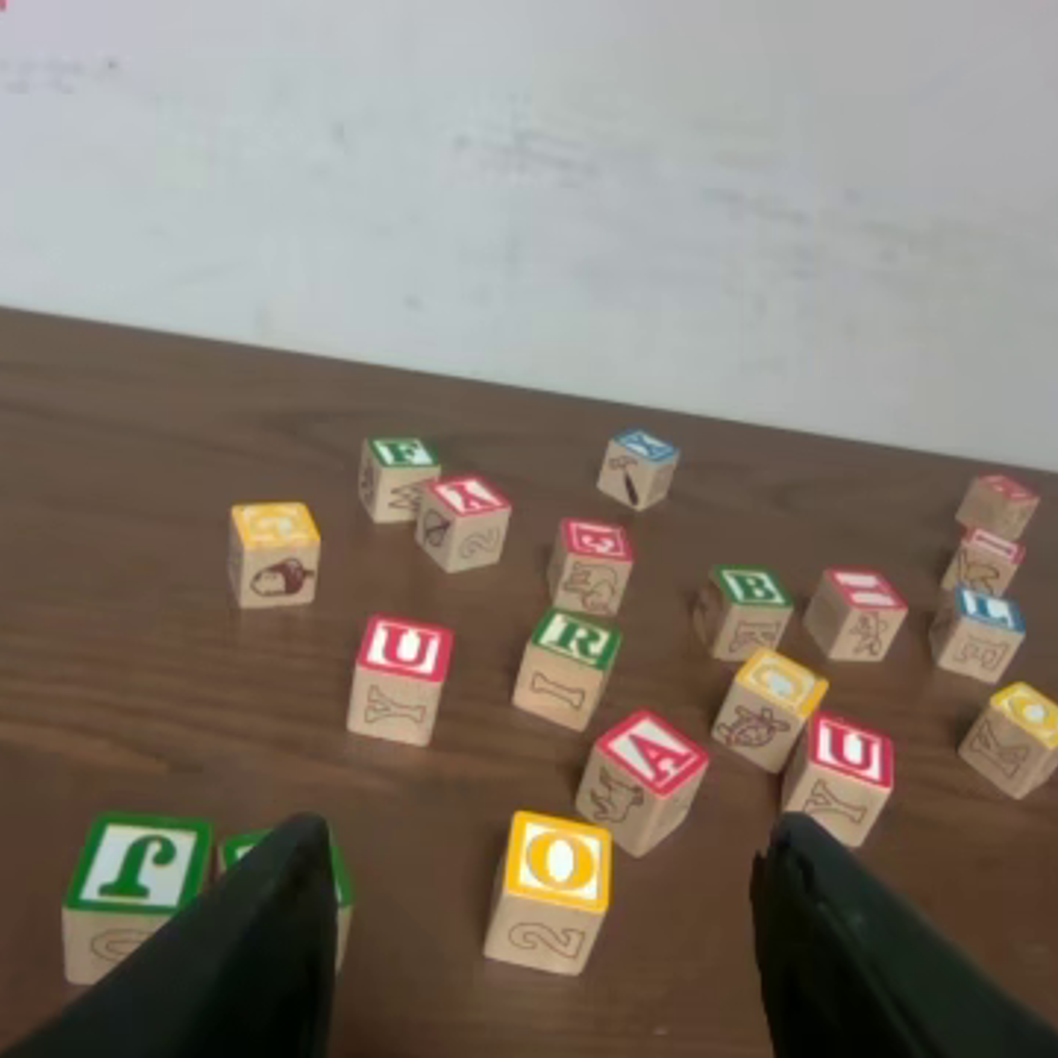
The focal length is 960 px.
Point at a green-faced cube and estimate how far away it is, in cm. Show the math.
Location: (574, 645)
Edges: (546, 719), (583, 620)
Size in the image = √((583 − 546)² + (719 − 620)²) = 106 px
Real size ≈ 4.0 cm
Distance = focal length × real size / size in the image = 960 × 4.0 / 106 = 36.2 cm
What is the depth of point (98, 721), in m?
0.314
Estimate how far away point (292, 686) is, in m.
0.348
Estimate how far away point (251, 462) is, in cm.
47.3
